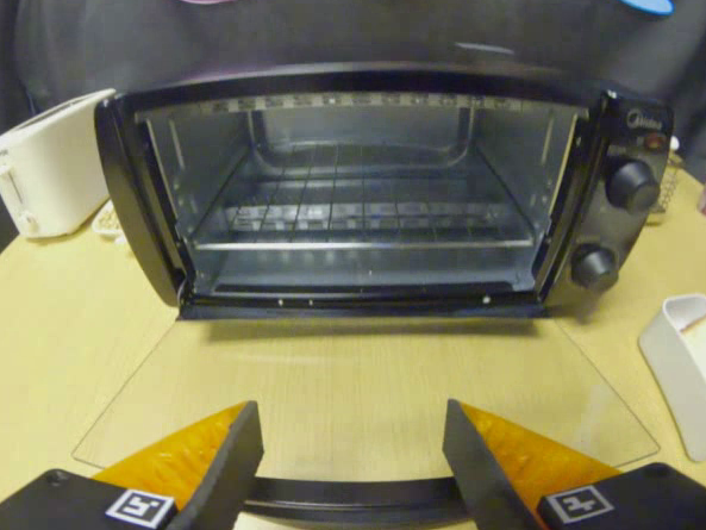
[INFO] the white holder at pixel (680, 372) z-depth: 16.8 centimeters
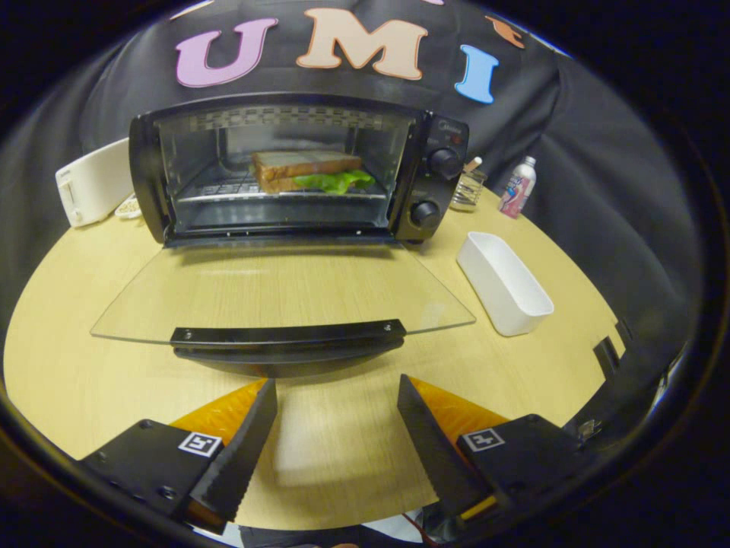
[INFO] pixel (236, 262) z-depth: 22.4 centimeters
